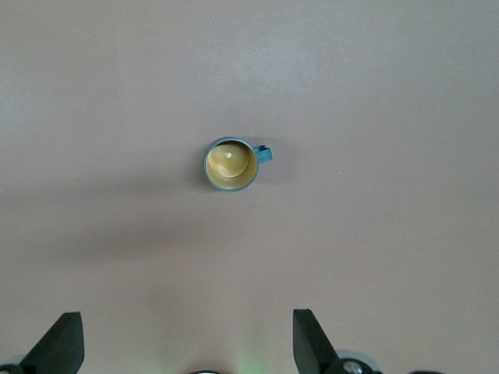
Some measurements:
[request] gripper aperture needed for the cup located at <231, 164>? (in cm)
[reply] 9.5 cm
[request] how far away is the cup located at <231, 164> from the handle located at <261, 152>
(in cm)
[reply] 6.5 cm
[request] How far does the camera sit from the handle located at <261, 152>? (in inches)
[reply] It's roughly 23.3 in from the lens.
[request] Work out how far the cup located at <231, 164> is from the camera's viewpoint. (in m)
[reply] That's 0.631 m.
